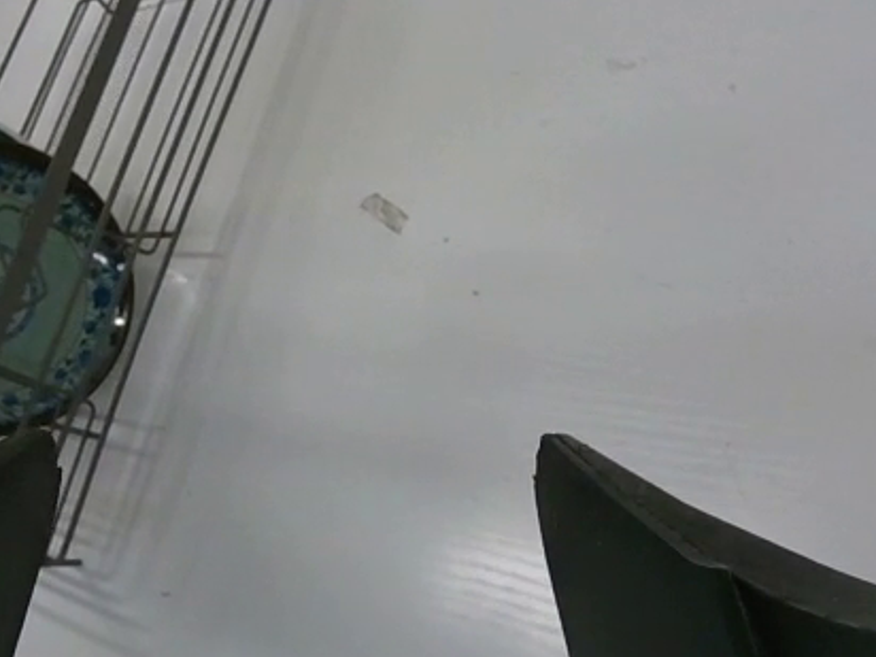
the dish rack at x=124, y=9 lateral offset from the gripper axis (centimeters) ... 9 left
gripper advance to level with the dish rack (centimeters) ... 27
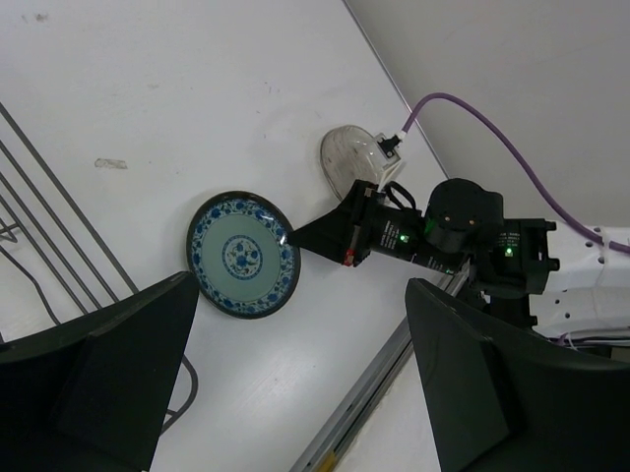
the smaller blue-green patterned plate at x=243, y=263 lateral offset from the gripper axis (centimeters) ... 8 left
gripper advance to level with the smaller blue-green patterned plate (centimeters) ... 19
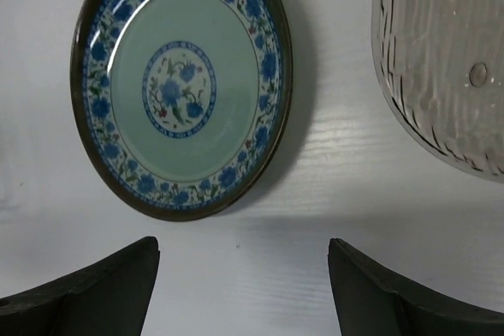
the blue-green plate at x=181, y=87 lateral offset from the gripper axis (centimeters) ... 4 left
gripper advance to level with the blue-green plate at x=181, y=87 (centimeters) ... 9
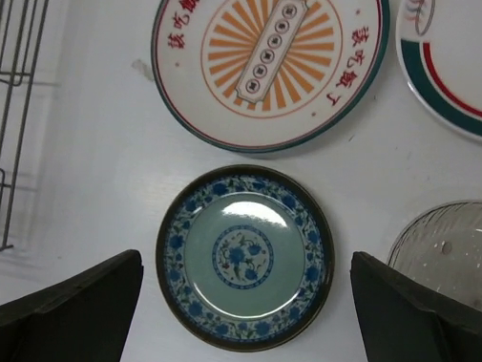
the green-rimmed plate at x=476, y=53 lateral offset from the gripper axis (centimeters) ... 17 right
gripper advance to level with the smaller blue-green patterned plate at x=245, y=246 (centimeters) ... 10
